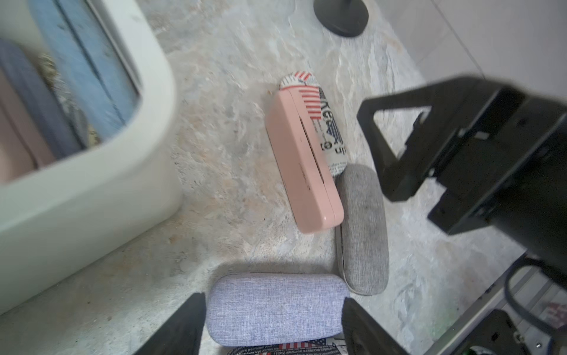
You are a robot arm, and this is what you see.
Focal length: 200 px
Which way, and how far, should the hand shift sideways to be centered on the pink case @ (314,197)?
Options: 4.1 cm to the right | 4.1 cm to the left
4.1 cm to the right
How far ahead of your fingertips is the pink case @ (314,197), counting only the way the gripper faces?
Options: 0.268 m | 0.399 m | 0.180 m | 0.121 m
0.121 m
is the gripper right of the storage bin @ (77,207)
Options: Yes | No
Yes
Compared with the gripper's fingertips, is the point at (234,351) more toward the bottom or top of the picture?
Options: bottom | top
bottom
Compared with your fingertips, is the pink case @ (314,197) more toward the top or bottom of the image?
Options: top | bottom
top
